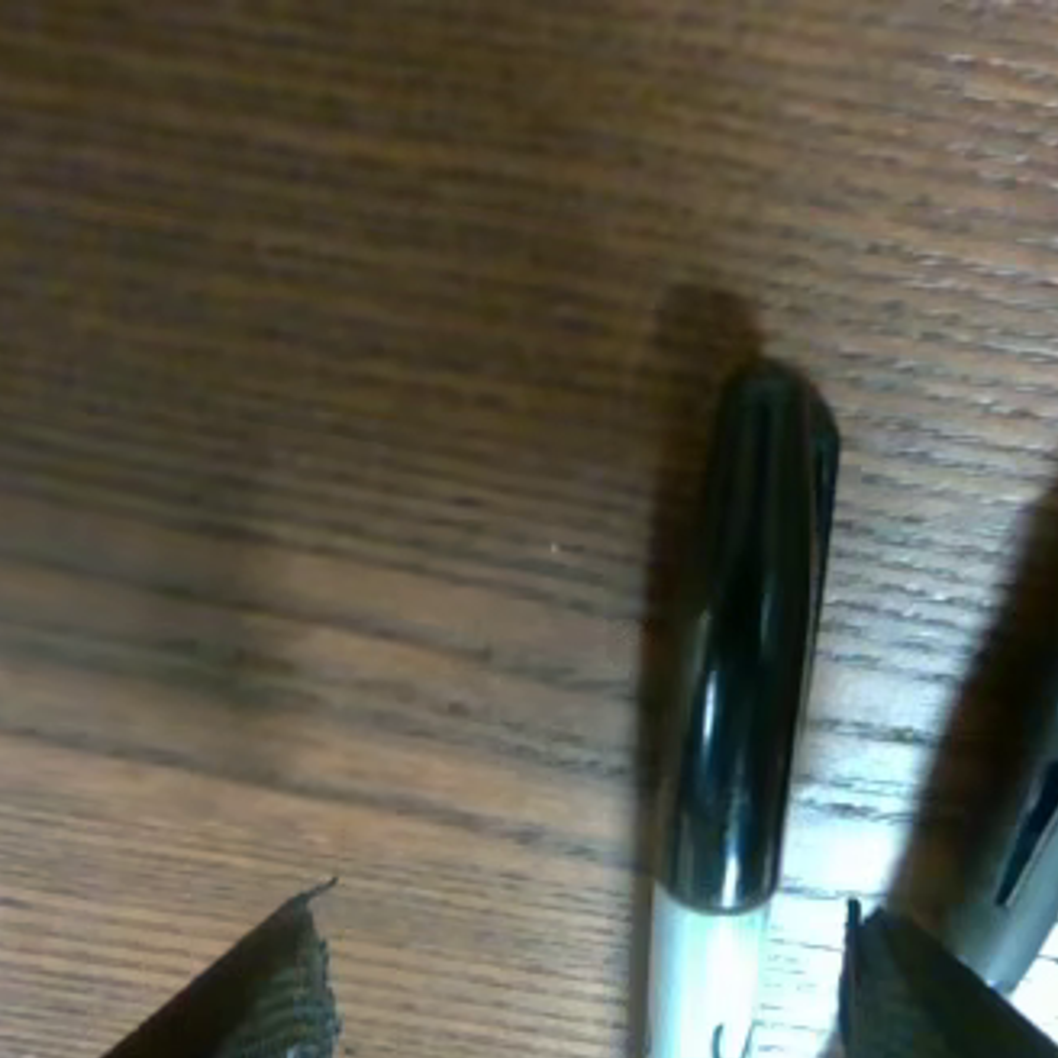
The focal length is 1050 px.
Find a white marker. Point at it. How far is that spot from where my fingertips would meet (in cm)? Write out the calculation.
Where the fingertips would meet: pixel (591, 961), depth: about 9.5 cm
White marker: pixel (756, 553), depth: about 9.2 cm
Ahead = object depth - fingertip depth = 9.2 - 9.5 = -0.3 cm
Right of the fingertips: about 1.4 cm
Down from the fingertips: about -3.7 cm
Distance = sqrt(ahead^2 + right^2 + down^2) = sqrt((-0.3)^2 + 1.4^2 + (-3.7)^2) = 4.0 cm
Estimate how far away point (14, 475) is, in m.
0.103
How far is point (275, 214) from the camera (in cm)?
9.3
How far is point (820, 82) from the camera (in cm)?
8.8
